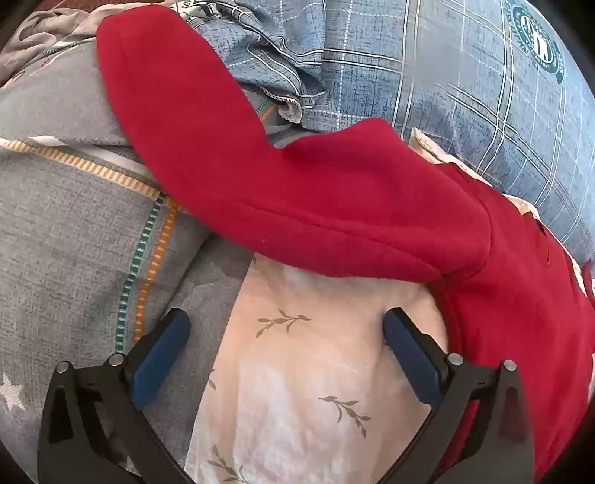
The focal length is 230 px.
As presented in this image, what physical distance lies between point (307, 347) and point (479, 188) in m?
0.203

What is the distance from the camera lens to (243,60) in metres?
0.167

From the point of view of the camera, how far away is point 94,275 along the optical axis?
0.073 m

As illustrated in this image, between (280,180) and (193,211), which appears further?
(280,180)

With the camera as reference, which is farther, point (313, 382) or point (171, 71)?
point (171, 71)

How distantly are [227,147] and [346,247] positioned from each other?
0.301 ft

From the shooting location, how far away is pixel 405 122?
0.224 metres

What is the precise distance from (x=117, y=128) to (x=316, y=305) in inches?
5.62

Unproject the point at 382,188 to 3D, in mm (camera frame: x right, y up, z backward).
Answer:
(53, 31, -117)

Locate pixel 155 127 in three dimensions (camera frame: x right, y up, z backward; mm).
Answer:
(-71, 63, -98)

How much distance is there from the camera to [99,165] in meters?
0.081

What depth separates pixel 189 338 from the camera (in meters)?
0.097

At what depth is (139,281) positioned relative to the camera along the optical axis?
9.1 cm

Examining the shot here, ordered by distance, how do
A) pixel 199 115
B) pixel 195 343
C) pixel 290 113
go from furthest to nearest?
1. pixel 290 113
2. pixel 199 115
3. pixel 195 343

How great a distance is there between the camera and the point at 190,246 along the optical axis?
0.118 m

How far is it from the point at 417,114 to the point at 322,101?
0.118 m

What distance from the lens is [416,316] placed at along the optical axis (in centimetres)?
10.0

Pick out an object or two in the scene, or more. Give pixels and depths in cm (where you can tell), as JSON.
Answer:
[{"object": "grey patterned quilt", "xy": [66, 230]}, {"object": "red fleece garment", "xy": [335, 209], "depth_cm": 11.1}]
